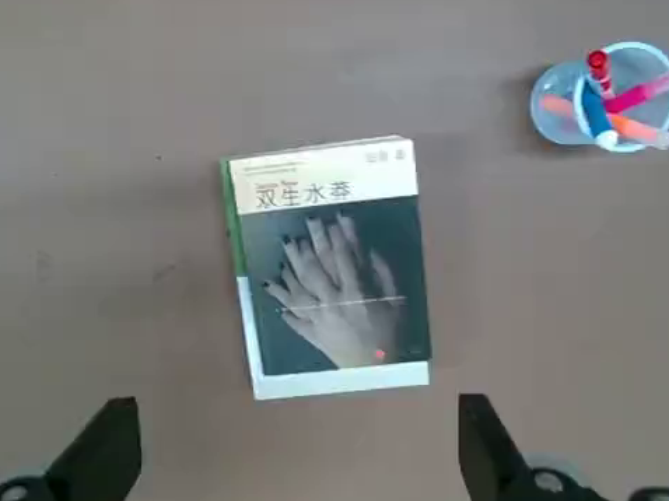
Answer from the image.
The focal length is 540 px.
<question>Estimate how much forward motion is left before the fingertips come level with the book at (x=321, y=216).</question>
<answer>0.343 m</answer>
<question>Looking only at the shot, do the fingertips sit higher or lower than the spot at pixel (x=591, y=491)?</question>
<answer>higher</answer>
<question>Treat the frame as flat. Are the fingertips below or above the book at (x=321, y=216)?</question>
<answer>below</answer>
